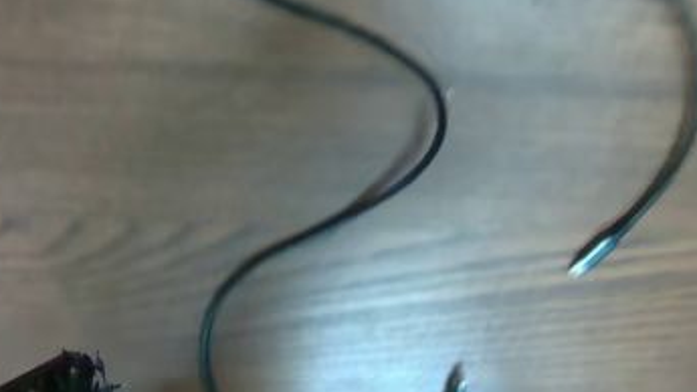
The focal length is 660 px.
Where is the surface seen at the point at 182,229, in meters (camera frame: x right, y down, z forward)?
(-0.092, 0.018, 0.383)

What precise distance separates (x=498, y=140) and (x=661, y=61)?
0.321 ft

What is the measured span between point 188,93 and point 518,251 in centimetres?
20.3

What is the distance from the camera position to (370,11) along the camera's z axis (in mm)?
336

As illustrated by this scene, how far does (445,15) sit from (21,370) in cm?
32.5

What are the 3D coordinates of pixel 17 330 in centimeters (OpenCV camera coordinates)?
(-19.1, 7.8, 41.0)

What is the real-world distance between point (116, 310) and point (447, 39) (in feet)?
0.806

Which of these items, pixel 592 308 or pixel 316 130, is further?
pixel 592 308

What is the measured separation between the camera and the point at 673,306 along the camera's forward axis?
1.244 ft

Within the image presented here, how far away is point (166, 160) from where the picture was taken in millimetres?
370

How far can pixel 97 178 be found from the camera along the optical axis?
0.376 metres

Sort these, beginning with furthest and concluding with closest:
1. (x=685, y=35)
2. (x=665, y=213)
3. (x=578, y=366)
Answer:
(x=578, y=366), (x=665, y=213), (x=685, y=35)

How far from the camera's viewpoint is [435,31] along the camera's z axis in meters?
0.337

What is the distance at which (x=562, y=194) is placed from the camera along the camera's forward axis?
36.2 cm

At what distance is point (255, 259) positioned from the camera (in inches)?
15.21

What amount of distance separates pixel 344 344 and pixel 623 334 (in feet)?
0.556

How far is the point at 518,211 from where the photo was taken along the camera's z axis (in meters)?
0.367

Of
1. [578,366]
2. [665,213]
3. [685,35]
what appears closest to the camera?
[685,35]

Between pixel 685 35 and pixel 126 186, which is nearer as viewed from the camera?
pixel 685 35

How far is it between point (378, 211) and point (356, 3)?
0.115 meters

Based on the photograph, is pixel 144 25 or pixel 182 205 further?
pixel 182 205

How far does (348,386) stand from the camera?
0.411 metres

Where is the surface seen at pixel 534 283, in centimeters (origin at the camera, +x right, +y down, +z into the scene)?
(11.0, 5.2, 38.1)
